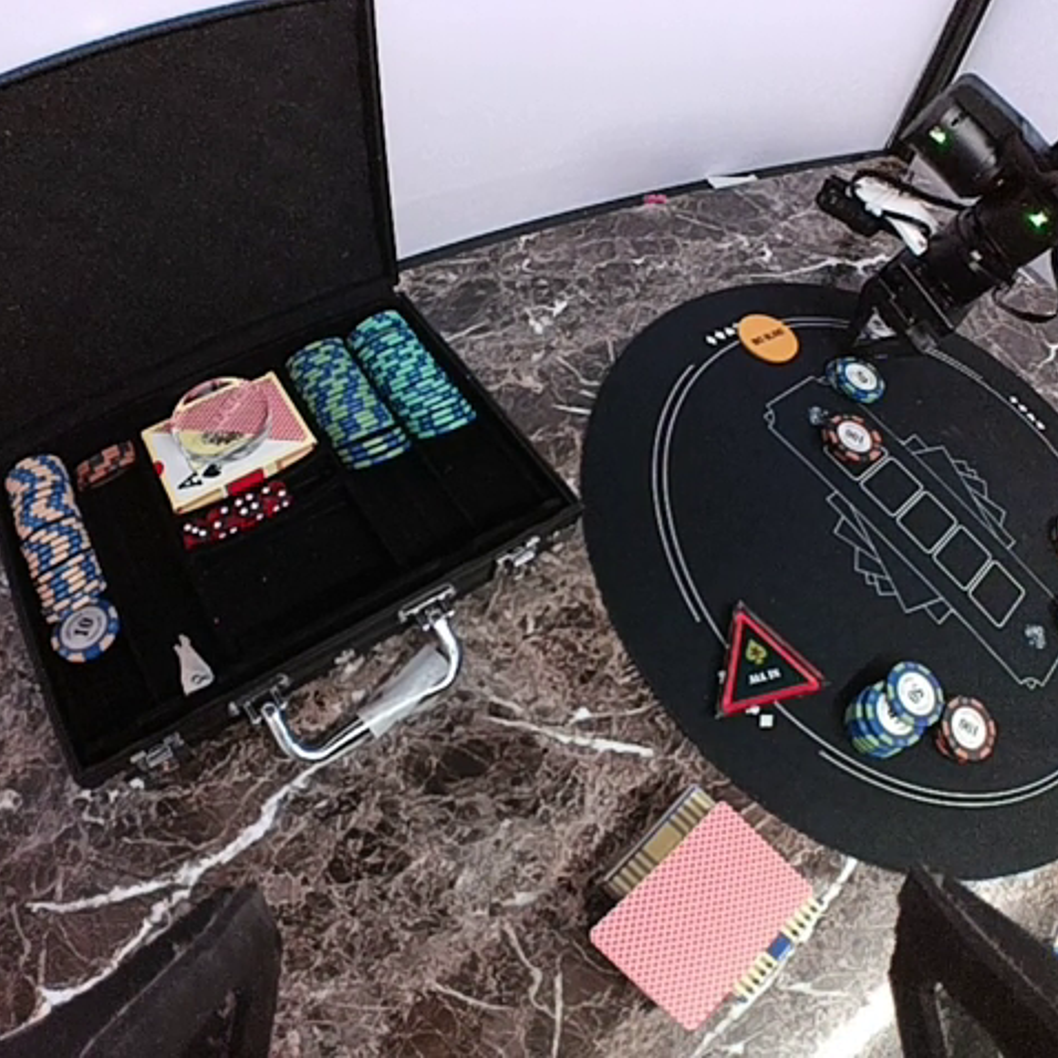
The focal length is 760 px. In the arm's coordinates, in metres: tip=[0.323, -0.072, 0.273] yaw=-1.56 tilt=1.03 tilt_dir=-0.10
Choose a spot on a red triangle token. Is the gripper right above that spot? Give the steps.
Red triangle token: at (766, 671)
Going straight down, the gripper lands at: (483, 968)
Error right in the picture ≈ 0.150 m
Error up in the picture ≈ 0.153 m
Picture right, in the arm's axes = (cos(yaw), sin(yaw)) = (cos(-1.56), sin(-1.56)) = (0.011, -1.000)
Picture up, in the arm's axes = (-sin(yaw), cos(yaw)) = (1.000, 0.011)
Move = error right × picture right + error up × picture up = 0.150 × (0.011, -1.000) + 0.153 × (1.000, 0.011) = (0.155, -0.148) m
New position = tip + move = (0.323, -0.072) + (0.155, -0.148) = (0.478, -0.220) m
Distance to move = √(0.155² + (-0.148)²) = 0.214 m
Lined up (within 0.02 m)? 0.214 ≥ 0.02, so no
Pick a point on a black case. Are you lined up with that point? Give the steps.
Black case: at (127, 222)
Going straight down, the gripper lands at: (483, 968)
Error right in the picture ≈ -0.221 m
Error up in the picture ≈ 0.326 m
Picture right, in the arm's axes = (cos(yaw), sin(yaw)) = (cos(-1.56), sin(-1.56)) = (0.011, -1.000)
Picture up, in the arm's axes = (-sin(yaw), cos(yaw)) = (1.000, 0.011)
Move = error right × picture right + error up × picture up = -0.221 × (0.011, -1.000) + 0.326 × (1.000, 0.011) = (0.324, 0.225) m
New position = tip + move = (0.323, -0.072) + (0.324, 0.225) = (0.647, 0.153) m
Distance to move = √(0.324² + 0.225²) = 0.394 m
Lined up (within 0.02 m)? 0.394 ≥ 0.02, so no
